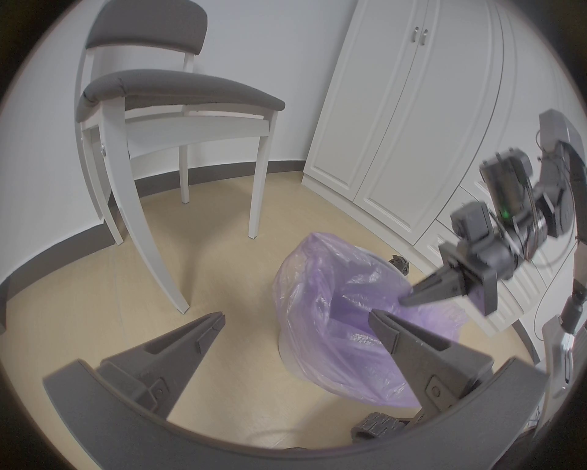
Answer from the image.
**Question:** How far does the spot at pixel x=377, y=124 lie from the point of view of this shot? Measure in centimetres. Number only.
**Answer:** 60.2

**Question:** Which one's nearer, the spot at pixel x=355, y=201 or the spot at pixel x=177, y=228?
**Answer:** spot at pixel x=177, y=228

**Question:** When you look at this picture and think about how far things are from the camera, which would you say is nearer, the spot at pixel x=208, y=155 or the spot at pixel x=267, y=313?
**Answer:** spot at pixel x=267, y=313

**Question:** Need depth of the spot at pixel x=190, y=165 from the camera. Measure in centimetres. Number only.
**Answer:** 67.5

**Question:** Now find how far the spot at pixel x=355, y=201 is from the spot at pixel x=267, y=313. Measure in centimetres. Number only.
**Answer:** 73.0

